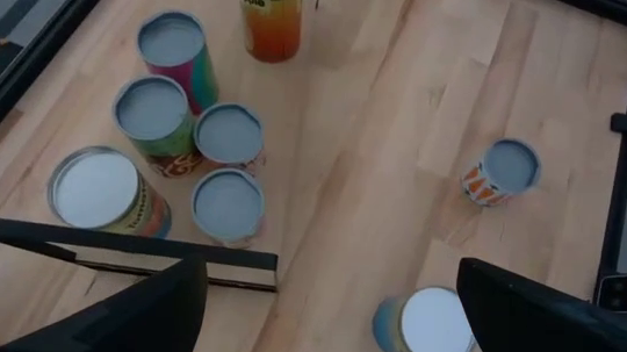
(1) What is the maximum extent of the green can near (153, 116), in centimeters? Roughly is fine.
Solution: 9
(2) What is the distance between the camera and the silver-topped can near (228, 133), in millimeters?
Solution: 353
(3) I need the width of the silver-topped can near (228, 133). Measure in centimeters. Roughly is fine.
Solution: 6
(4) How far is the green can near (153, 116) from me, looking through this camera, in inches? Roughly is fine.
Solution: 13
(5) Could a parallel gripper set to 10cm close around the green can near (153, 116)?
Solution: Yes
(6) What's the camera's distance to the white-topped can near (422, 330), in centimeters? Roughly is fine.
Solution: 31
